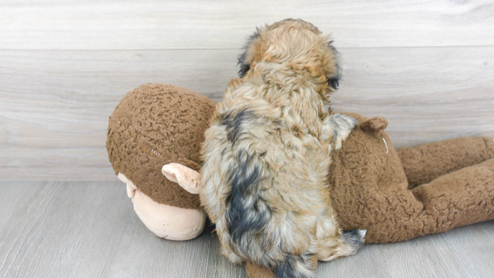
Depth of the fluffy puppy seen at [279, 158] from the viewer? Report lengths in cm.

55.2 cm

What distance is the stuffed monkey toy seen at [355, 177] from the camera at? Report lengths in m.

0.618 m

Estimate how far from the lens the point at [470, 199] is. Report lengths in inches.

24.7 in

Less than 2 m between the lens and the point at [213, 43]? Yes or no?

yes

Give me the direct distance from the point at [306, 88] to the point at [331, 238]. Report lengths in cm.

15.0 cm

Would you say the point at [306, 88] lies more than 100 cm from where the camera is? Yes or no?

no

